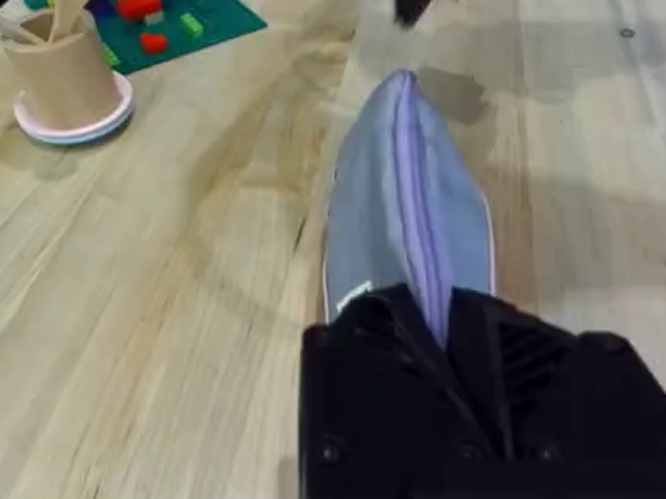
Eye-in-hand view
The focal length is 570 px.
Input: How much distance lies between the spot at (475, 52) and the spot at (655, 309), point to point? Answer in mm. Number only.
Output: 254
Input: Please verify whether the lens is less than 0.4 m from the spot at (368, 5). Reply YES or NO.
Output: NO
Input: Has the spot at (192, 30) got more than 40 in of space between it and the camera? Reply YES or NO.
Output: NO
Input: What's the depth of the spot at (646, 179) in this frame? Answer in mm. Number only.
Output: 390
